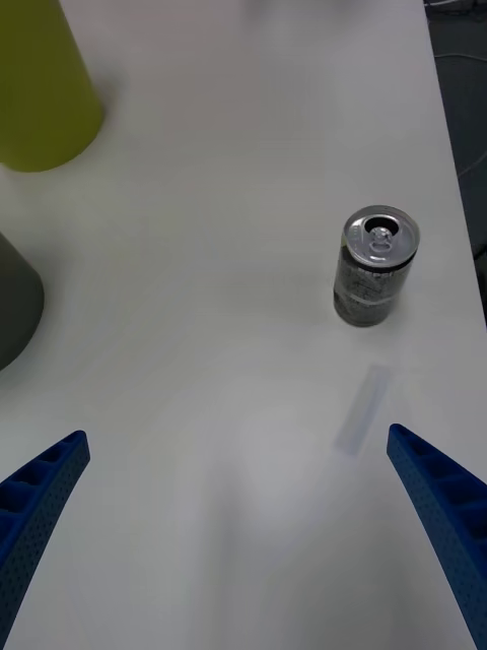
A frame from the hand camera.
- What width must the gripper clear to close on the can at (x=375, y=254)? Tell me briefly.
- Best guess: 5.0 cm.
